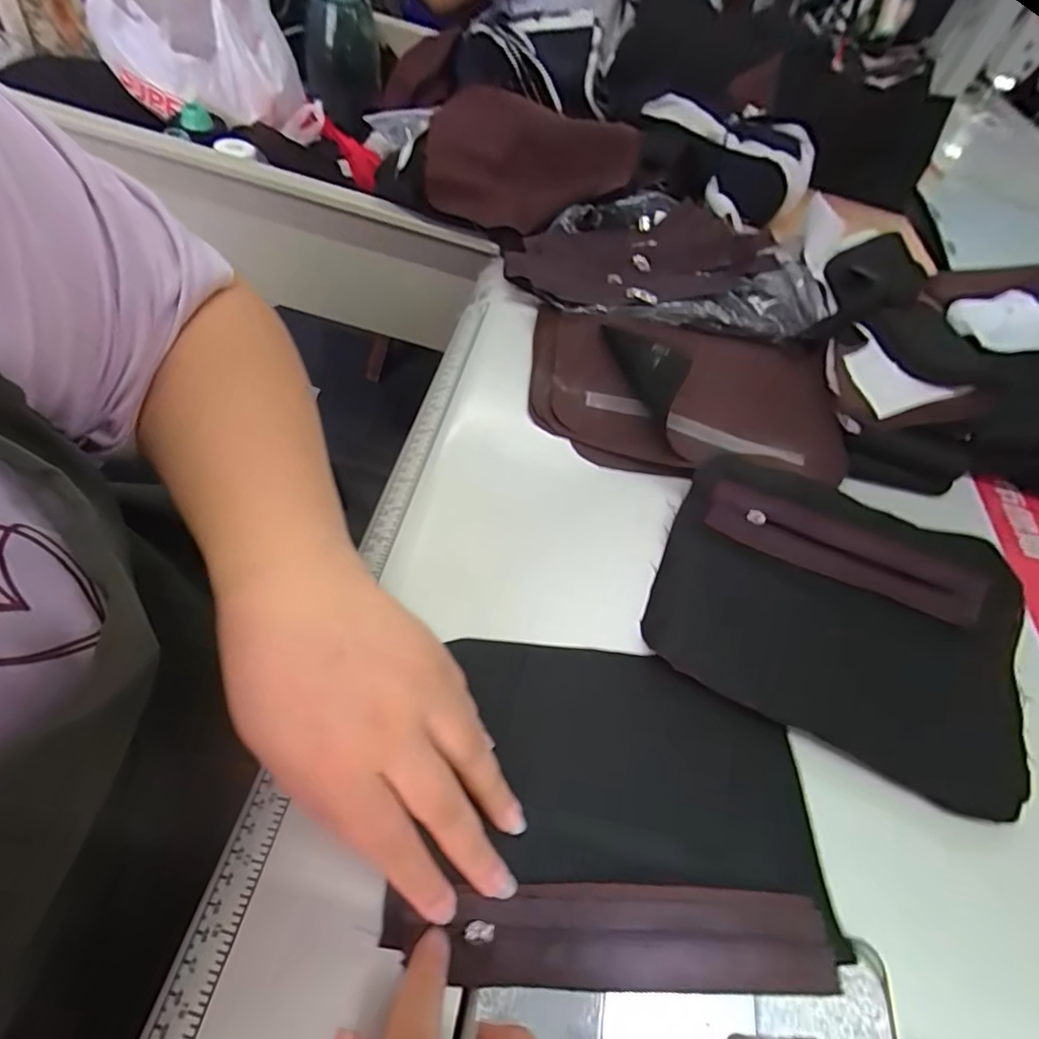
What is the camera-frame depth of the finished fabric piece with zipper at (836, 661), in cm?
35.1
